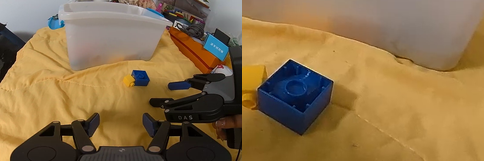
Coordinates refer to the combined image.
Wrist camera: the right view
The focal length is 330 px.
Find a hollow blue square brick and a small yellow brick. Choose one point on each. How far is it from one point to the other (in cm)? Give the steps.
Hollow blue square brick: pixel (296, 98), depth ≈ 17.0 cm
Small yellow brick: pixel (250, 83), depth ≈ 17.9 cm
Difference across the image ≈ 2.8 cm
Depth difference = 17.9 − 17.0 = 0.9 cm
Distance = √(difference across the image² + depth difference²) = √(2.8² + 0.9²) = 2.9 cm
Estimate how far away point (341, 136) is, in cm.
17.5
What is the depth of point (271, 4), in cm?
22.7
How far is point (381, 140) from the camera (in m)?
0.175
